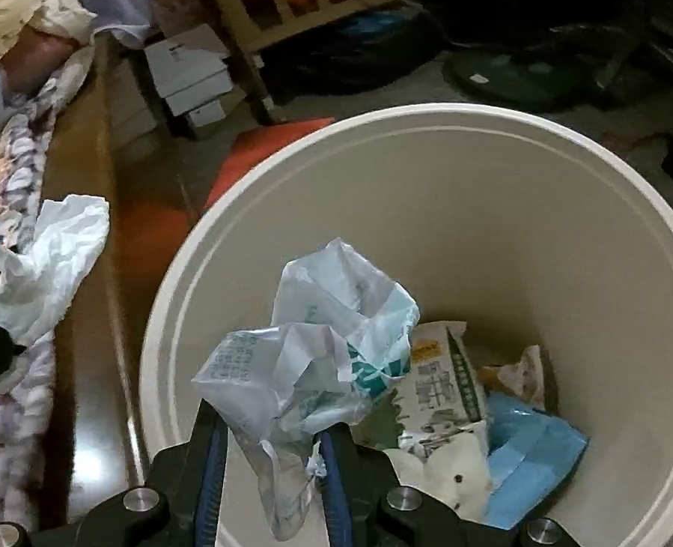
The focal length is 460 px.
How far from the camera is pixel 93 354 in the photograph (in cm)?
21.2

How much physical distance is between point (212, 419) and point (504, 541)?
0.068 m

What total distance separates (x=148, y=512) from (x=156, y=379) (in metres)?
0.136

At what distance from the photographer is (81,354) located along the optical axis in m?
0.213

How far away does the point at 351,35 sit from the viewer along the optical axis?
3.190ft

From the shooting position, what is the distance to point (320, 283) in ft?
0.394

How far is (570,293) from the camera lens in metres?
0.282

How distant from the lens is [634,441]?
0.643ft

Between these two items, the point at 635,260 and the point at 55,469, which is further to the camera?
the point at 635,260

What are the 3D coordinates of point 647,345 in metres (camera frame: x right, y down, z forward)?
(0.165, 0.034, 0.200)

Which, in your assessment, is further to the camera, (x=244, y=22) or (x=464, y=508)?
(x=244, y=22)

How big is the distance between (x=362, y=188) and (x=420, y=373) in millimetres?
161

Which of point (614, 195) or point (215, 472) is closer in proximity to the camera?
point (215, 472)

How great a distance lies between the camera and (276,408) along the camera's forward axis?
0.325 ft

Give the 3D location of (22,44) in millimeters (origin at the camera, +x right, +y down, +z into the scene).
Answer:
(-331, -261, 376)

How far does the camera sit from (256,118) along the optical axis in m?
1.095

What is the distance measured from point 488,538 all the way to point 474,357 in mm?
317
